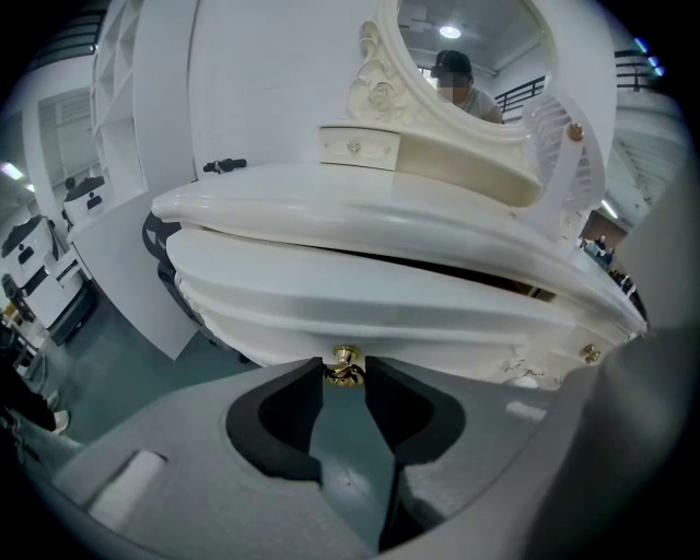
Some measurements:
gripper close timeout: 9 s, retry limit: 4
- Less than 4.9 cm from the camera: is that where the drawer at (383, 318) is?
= No
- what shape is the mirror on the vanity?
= It looks rounded, like an oval.
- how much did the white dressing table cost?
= I can't tell its price from the photo.
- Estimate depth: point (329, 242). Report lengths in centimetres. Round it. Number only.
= 10
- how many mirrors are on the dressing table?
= There is one mirror.
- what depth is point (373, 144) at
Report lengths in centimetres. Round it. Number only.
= 28
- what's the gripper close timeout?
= 9 s
